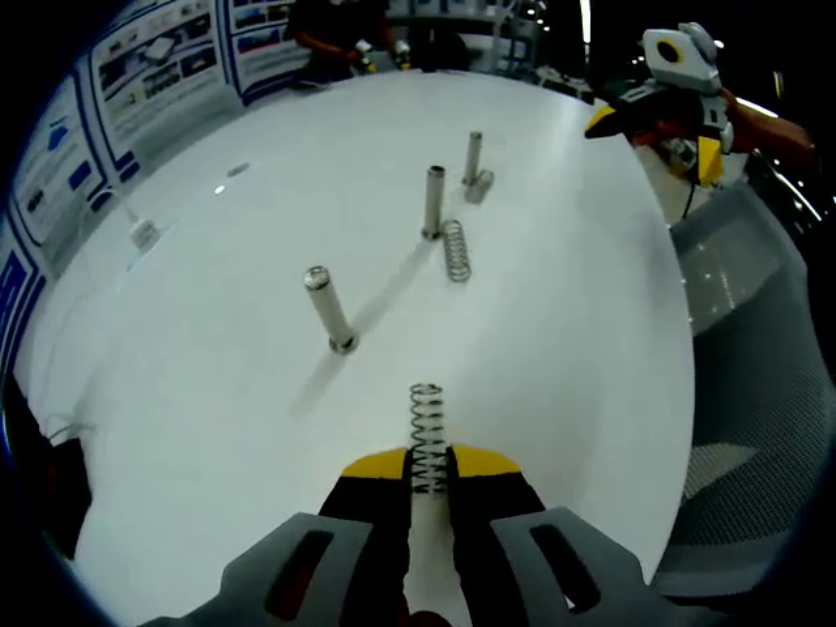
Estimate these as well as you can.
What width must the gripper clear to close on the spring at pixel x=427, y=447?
1.6 cm
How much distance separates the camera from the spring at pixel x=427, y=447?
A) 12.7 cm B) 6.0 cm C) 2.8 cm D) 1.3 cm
A
